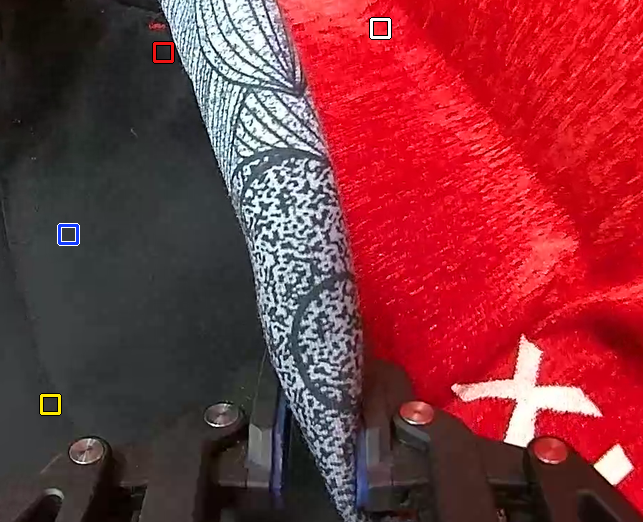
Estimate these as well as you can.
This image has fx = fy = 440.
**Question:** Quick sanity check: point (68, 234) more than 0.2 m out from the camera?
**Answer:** No.

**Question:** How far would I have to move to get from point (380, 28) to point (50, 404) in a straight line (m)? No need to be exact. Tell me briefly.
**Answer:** Looks like 0.24 m.

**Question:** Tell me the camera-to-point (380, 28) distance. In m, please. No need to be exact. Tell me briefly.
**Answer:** Depth: 0.22 m.

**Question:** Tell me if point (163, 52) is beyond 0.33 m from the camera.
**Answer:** No.

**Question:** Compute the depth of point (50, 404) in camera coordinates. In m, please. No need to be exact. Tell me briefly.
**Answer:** 0.13 m or so.

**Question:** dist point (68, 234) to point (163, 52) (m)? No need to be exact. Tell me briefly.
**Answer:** Straight line: 0.09 m.

